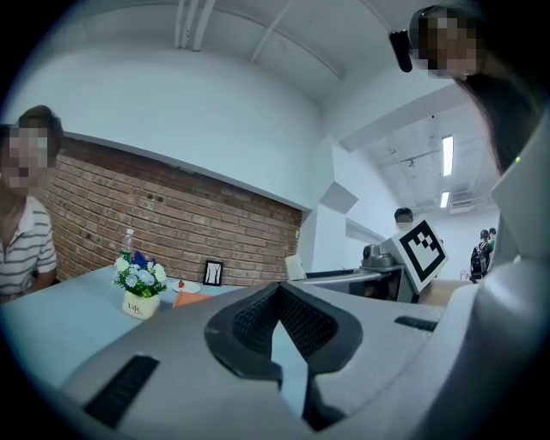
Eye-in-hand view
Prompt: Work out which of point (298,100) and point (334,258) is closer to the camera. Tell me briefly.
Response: Pretty sure it's point (334,258).

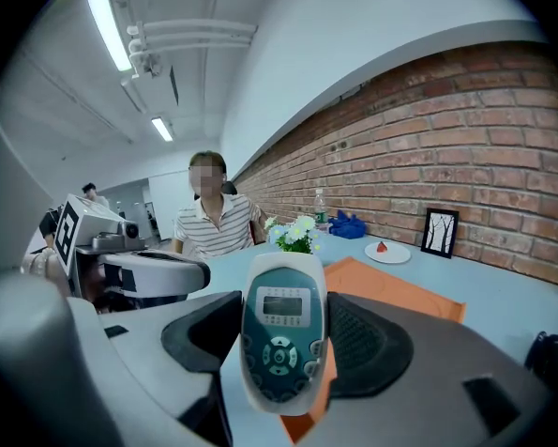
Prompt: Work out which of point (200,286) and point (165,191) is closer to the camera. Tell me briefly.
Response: Pretty sure it's point (200,286).

